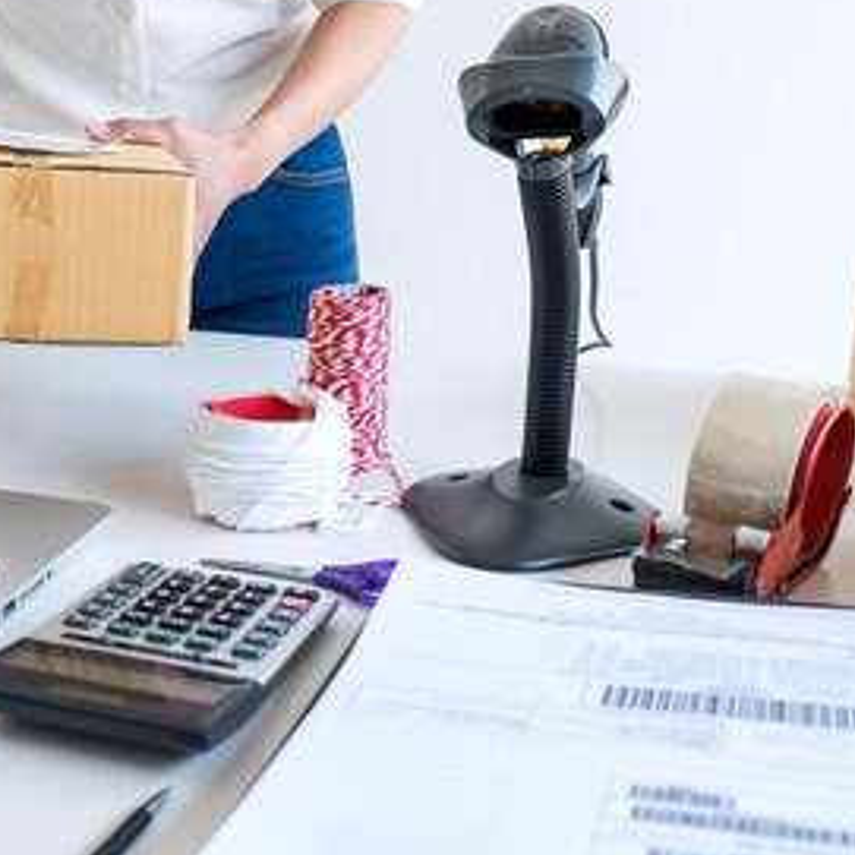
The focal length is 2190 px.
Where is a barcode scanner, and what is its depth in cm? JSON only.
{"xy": [563, 216], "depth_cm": 95.7}
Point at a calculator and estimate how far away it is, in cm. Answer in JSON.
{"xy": [156, 657], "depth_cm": 79.9}
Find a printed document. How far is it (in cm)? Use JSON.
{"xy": [623, 815], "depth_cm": 67.4}
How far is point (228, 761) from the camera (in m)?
0.766
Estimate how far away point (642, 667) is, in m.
0.780
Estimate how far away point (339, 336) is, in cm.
103.9
